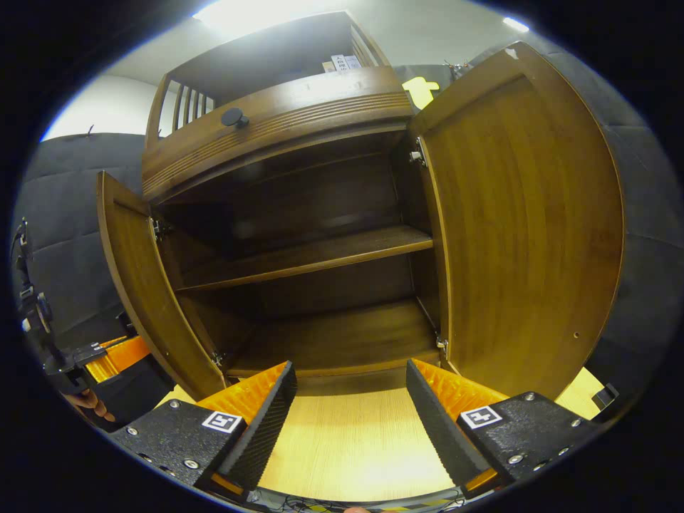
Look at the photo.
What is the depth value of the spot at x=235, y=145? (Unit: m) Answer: 0.309
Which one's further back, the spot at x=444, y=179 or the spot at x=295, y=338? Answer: spot at x=295, y=338
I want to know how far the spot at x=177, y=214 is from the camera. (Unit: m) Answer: 0.439
